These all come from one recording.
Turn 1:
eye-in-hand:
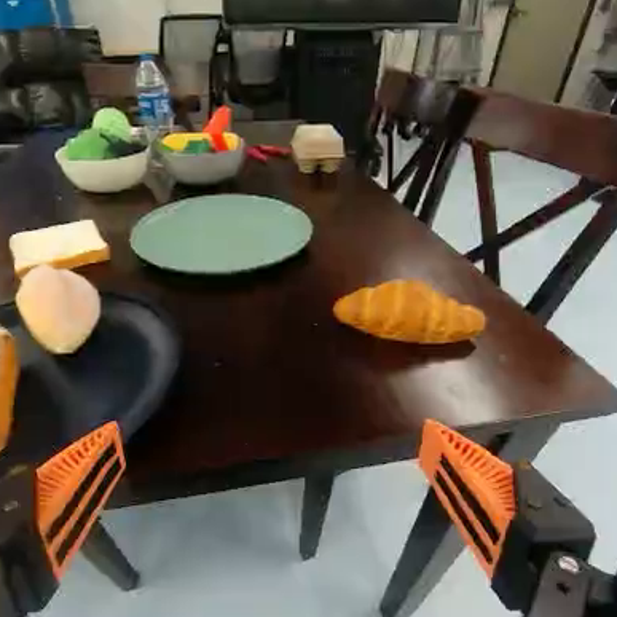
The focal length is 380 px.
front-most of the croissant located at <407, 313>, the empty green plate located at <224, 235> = croissant
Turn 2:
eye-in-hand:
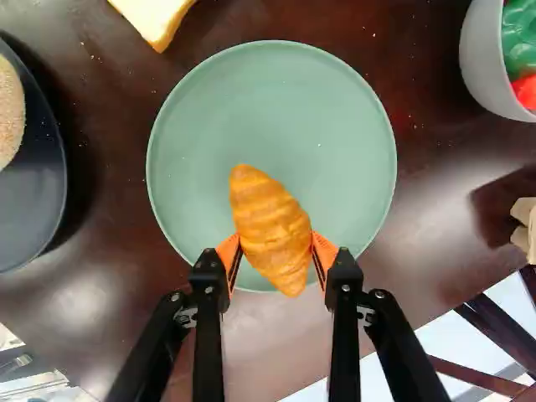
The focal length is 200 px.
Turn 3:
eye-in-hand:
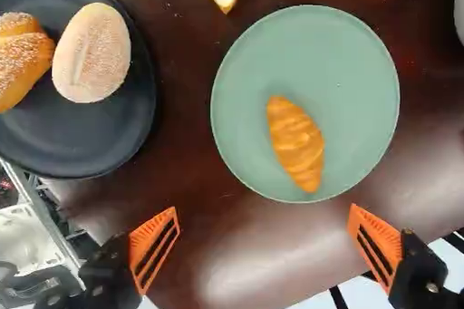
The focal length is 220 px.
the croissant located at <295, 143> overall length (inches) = 5.4
